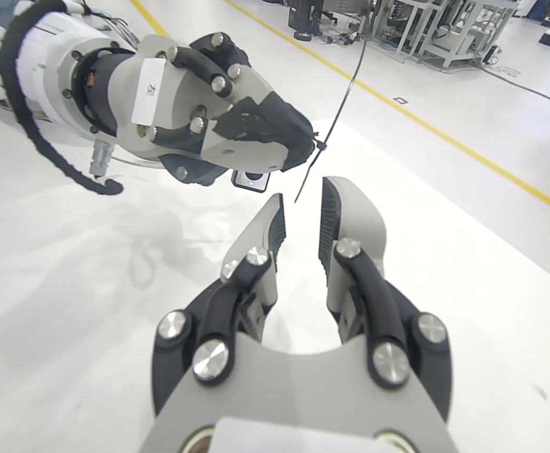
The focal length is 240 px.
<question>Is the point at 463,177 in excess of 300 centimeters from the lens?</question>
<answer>nope</answer>
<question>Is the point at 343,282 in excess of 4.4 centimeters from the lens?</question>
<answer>yep</answer>
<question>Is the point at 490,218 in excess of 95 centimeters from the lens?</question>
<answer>yep</answer>
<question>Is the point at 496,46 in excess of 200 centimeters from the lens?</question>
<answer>yep</answer>
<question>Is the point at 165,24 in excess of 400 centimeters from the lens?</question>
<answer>nope</answer>
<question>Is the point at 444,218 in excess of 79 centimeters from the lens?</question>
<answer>nope</answer>
